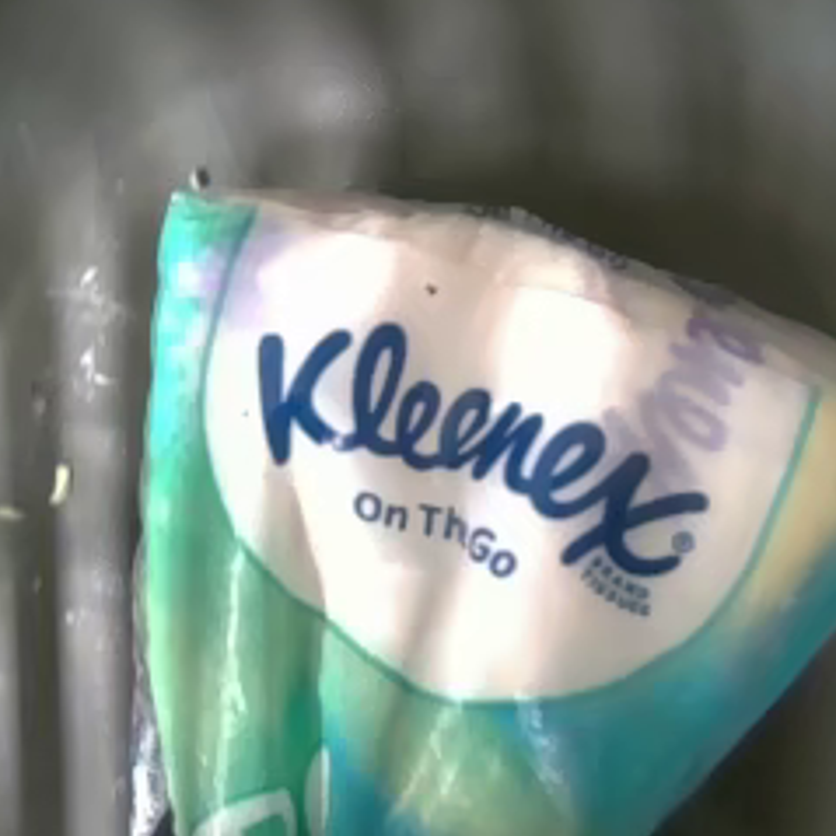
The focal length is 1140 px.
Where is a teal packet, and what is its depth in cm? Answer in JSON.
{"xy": [540, 491], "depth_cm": 6.4}
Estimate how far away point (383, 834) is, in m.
0.07
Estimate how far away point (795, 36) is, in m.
0.09
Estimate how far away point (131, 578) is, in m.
0.11
